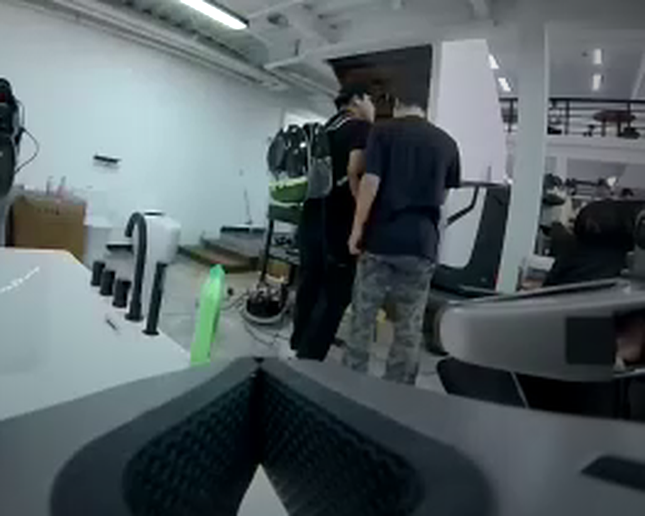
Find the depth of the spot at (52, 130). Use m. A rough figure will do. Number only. 2.8
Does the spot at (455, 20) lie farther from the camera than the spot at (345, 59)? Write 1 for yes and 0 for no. 0
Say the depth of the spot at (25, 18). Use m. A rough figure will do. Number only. 2.2
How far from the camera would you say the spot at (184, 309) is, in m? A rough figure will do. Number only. 2.6
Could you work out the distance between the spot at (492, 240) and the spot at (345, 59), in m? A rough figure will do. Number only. 2.4
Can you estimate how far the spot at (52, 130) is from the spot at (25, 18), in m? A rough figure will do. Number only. 1.1
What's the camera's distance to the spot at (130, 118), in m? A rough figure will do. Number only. 3.4
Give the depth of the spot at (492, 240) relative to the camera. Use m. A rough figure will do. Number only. 3.2
